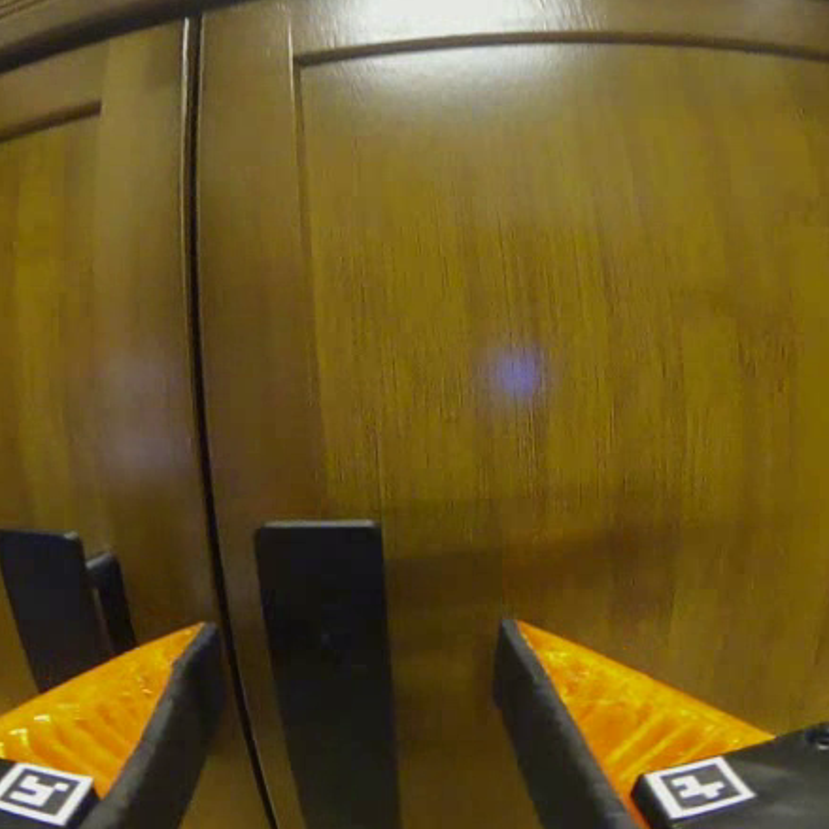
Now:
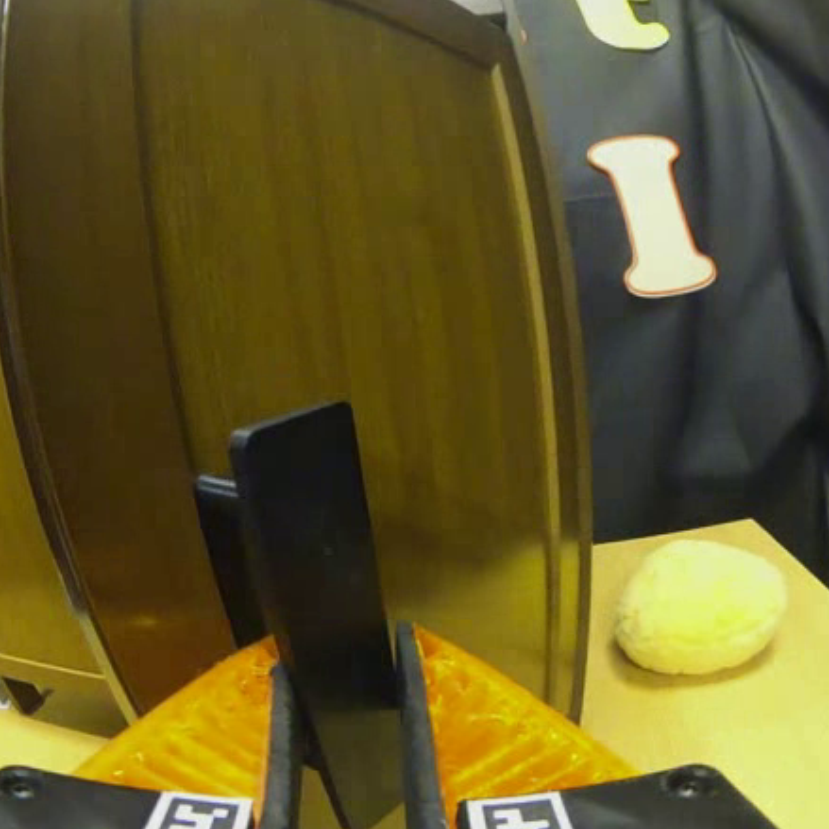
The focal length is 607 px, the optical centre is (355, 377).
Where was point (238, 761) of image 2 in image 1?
on the gripper
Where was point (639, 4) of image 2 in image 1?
hidden
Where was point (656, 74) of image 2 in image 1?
hidden
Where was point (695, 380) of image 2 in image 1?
hidden
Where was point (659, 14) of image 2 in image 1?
hidden
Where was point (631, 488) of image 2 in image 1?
hidden
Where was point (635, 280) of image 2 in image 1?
hidden
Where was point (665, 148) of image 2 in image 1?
hidden
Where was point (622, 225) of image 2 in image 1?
hidden
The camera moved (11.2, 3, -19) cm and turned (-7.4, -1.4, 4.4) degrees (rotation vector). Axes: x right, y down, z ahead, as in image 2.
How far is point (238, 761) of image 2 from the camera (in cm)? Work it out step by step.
In image 1: it moves with the camera, so can't triangulate
Depth by eye ≈ 8.2 cm
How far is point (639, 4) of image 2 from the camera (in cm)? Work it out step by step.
In image 1: hidden, so can't triangulate
Depth by eye ≈ 96.3 cm
